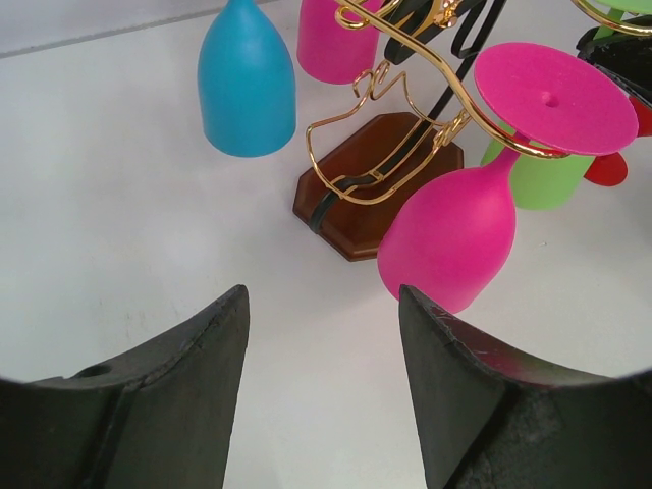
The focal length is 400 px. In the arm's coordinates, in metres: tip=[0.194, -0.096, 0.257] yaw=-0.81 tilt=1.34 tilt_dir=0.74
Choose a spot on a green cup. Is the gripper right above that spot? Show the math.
Green cup: at (544, 183)
Spot straight below the gripper: (311, 383)
Offset right in the picture ≈ 0.185 m
Offset up in the picture ≈ 0.135 m
Picture right, in the arm's axes = (cos(yaw), sin(yaw)) = (cos(-0.81), sin(-0.81)) = (0.689, -0.724)
Picture up, in the arm's axes = (-sin(yaw), cos(yaw)) = (0.724, 0.689)
Move = offset right × picture right + offset up × picture up = 0.185 × (0.689, -0.724) + 0.135 × (0.724, 0.689) = (0.225, -0.041) m
Goal = tip + move = (0.194, -0.096) + (0.225, -0.041) = (0.419, -0.137) m
Distance to move = √(0.225² + (-0.041)²) = 0.229 m
Lined up (within 0.02 m)? 0.229 ≥ 0.02, so no
